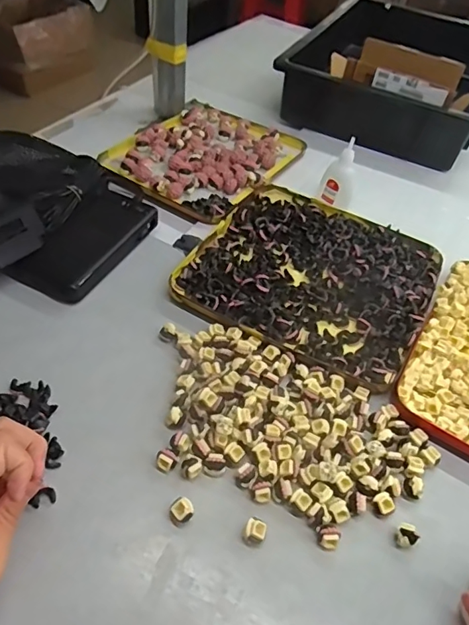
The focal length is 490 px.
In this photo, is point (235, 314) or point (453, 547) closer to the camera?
point (453, 547)

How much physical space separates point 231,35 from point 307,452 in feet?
3.141

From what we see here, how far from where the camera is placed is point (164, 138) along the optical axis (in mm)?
696

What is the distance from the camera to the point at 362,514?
0.368 m

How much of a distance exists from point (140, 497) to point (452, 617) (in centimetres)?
22.7

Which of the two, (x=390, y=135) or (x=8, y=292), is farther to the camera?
(x=390, y=135)

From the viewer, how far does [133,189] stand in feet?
1.982

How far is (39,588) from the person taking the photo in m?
0.316

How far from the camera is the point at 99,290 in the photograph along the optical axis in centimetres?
49.7

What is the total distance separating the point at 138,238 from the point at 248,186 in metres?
0.173

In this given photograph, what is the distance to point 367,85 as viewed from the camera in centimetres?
70.8

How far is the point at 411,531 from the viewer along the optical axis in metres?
0.353

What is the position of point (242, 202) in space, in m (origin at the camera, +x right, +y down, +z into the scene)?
(0.009, -0.135, 0.604)

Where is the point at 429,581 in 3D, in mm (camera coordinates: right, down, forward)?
(136, 187, 342)

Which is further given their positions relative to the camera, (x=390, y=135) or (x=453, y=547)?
(x=390, y=135)

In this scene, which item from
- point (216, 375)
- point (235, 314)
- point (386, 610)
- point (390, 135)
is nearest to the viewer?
point (386, 610)

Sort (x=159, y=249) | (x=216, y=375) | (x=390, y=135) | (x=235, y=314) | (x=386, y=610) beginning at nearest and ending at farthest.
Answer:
(x=386, y=610), (x=216, y=375), (x=235, y=314), (x=159, y=249), (x=390, y=135)

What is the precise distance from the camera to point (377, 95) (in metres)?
0.707

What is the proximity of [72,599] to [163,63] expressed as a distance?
26.23 inches

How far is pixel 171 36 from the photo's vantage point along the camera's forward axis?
0.674 meters

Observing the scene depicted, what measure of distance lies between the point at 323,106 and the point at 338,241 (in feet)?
0.974

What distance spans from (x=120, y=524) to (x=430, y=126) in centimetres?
64.8

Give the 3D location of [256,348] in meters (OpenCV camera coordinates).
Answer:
(0.020, 0.033, 0.455)
